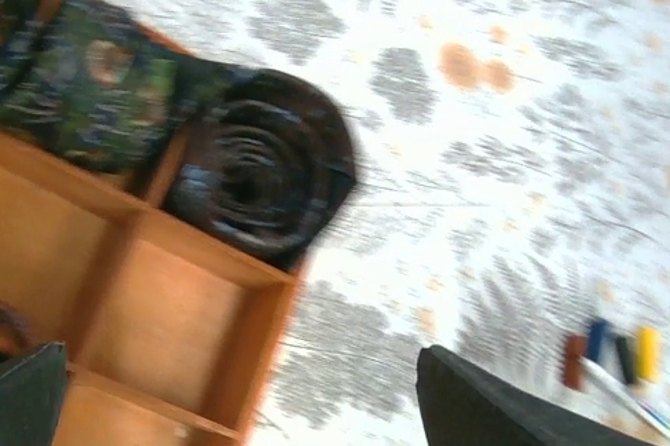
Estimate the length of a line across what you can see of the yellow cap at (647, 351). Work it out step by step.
Physical size ≈ 4.3 cm
Opposite edges: (647, 326), (647, 380)
Size in pixels = 380 − 326 = 54 px
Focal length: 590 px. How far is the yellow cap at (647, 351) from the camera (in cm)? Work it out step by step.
Depth = focal length × physical size / size in pixels = 590 × 4.3 / 54 = 47.0 cm
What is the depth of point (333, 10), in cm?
41.2
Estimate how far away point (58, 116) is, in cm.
25.1
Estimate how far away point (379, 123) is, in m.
0.411
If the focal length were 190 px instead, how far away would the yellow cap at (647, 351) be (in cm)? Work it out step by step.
Depth = focal length × physical size / size in pixels = 190 × 4.3 / 54 = 15.1 cm
